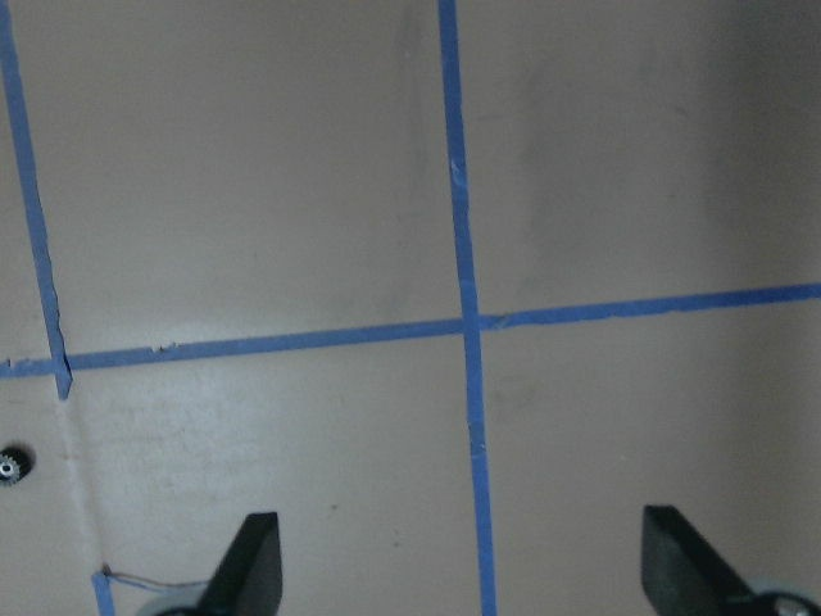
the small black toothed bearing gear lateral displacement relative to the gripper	Left 25.6 centimetres.
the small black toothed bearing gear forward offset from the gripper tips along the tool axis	19.7 centimetres.
